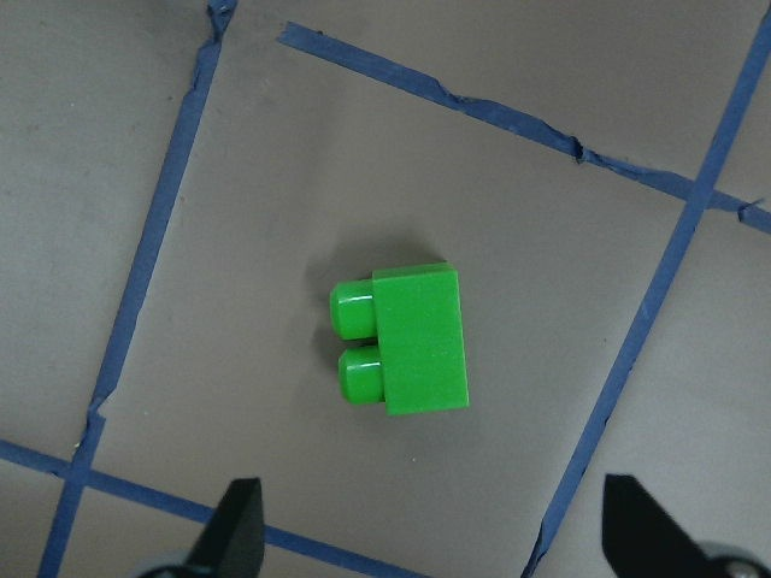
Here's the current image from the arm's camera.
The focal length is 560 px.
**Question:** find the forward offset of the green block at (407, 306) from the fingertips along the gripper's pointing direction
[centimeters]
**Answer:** 8 centimeters.

